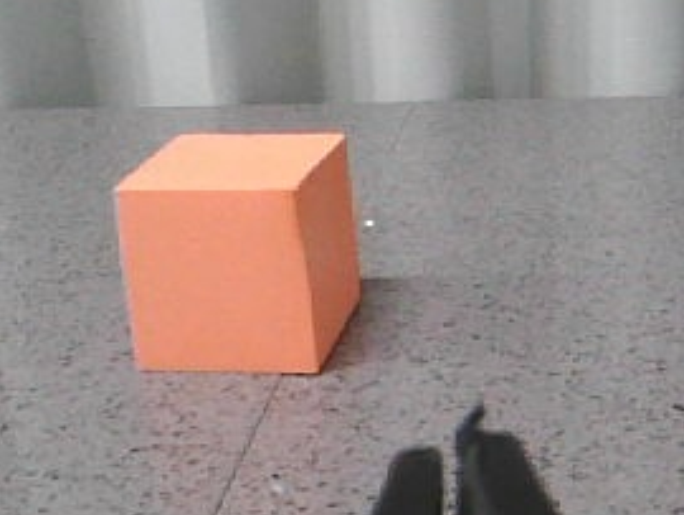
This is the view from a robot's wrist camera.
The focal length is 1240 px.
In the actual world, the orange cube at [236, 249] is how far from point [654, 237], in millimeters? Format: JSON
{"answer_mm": 182}
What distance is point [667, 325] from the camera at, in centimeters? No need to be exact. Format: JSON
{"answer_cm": 41}
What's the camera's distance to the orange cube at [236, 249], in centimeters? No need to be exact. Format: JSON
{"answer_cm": 39}
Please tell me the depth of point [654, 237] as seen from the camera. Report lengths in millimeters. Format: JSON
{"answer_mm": 482}
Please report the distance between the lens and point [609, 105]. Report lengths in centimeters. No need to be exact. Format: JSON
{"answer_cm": 67}
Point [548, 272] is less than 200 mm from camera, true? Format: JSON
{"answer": false}
